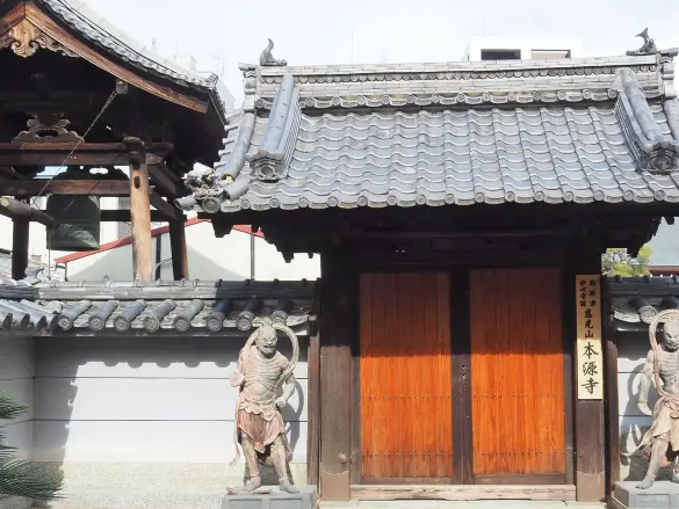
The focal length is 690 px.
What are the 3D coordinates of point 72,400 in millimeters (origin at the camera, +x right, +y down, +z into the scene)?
(-3426, 1893, 9123)

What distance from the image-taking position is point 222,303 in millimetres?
8701

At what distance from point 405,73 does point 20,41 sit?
6.22 metres

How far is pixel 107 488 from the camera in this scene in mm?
8830

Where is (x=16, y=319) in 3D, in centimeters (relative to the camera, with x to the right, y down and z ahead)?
(-361, 74, 805)

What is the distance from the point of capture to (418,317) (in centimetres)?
858

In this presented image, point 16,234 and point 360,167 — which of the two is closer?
point 360,167

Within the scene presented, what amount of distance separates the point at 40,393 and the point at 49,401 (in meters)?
0.16

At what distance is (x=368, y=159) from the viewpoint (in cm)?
824

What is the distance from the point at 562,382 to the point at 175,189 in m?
9.09

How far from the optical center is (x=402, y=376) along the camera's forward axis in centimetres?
851

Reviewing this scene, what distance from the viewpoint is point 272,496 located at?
731 cm

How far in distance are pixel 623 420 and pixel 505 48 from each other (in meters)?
47.7

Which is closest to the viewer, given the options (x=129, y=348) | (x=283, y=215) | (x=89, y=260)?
(x=283, y=215)

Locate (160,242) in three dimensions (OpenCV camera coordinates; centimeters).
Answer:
(-543, -34, 2165)

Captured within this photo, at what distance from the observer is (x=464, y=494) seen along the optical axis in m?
8.08

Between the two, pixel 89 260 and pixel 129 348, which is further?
pixel 89 260

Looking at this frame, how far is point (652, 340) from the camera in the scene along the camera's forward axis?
711cm

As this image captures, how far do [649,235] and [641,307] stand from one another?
922mm

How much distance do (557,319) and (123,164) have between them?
314 inches

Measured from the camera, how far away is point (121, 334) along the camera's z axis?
857 cm

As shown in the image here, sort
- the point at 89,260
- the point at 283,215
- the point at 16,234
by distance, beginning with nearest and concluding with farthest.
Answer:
the point at 283,215
the point at 16,234
the point at 89,260
